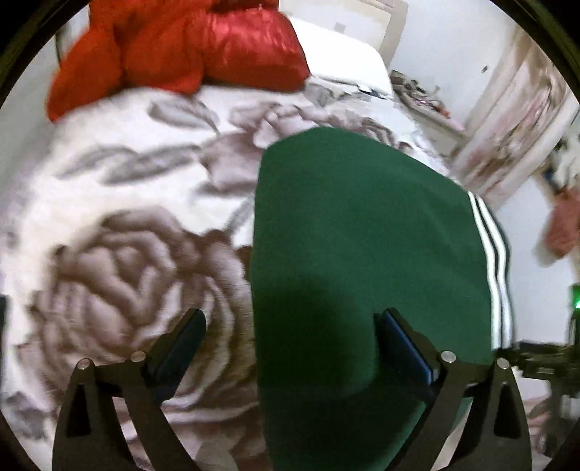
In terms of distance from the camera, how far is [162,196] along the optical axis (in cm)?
29.6

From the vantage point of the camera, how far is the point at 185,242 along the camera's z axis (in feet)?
0.884

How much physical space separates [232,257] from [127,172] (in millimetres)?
246

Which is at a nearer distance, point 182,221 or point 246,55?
point 182,221

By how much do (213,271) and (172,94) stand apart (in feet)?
1.656

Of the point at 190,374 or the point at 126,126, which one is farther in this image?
the point at 126,126

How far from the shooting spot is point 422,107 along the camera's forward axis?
84.2 centimetres

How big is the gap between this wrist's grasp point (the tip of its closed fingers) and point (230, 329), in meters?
0.135

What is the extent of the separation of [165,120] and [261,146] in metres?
0.229

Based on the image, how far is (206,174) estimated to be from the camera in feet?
1.101

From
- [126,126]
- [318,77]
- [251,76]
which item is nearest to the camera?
[126,126]

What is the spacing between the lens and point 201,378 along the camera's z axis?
19.5cm

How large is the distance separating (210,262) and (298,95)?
52.3 centimetres

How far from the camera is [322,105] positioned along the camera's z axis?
50.4cm

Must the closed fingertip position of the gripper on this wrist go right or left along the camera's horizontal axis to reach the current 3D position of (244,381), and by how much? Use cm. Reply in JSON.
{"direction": "left", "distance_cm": 4.9}

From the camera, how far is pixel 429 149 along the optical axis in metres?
0.543

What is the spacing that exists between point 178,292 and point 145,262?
0.200 ft

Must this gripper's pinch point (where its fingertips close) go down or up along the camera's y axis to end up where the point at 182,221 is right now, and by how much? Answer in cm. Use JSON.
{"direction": "up", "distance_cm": 6.6}

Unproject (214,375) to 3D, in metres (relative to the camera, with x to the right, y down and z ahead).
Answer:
(-0.081, 0.140, 0.201)

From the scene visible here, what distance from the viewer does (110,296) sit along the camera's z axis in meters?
0.203

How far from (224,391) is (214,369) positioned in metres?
0.027

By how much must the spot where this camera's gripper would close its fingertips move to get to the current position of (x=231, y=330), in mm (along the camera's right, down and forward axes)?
(-65, 61, 100)

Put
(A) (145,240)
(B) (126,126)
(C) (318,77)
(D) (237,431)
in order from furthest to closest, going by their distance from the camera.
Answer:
(C) (318,77) → (B) (126,126) → (A) (145,240) → (D) (237,431)

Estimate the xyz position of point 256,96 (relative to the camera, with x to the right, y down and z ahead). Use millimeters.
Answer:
(-86, -376, 476)

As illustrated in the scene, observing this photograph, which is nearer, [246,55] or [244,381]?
[244,381]

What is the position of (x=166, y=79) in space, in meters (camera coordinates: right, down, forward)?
(-0.349, -0.468, 0.431)

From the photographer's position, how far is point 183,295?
9.32 inches
